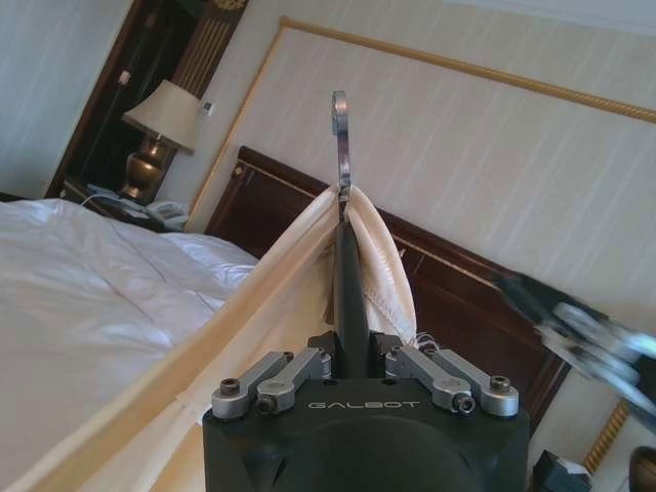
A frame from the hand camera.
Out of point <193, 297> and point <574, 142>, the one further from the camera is point <574, 142>.
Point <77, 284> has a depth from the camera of 3.4ft.
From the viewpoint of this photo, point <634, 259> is 5.0ft away.
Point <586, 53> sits 5.5ft from the camera.
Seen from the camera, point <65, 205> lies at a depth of 4.9ft.
